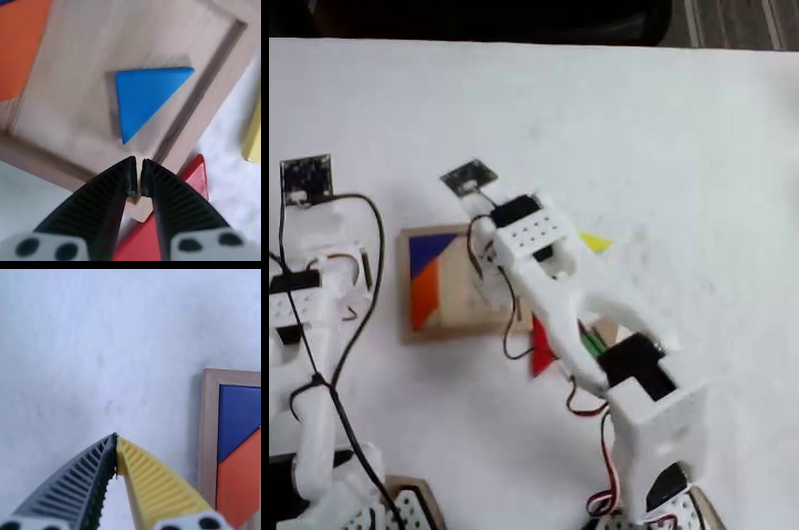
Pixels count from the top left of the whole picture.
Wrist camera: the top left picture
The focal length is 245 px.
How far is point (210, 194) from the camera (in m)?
0.143
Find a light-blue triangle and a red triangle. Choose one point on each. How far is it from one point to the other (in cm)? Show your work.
Light-blue triangle: at (143, 95), depth ≈ 11.4 cm
Red triangle: at (142, 242), depth ≈ 15.0 cm
Difference in the image plane ≈ 8.5 cm
Depth difference = 15.0 - 11.4 = 3.6 cm
Straight-line distance = √(difference in the image plane² + depth difference²) = √(8.5² + 3.6²) = 9.2 cm
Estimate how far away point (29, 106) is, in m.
0.123
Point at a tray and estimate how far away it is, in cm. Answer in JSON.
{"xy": [224, 70], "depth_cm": 11.0}
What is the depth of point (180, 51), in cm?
11.3
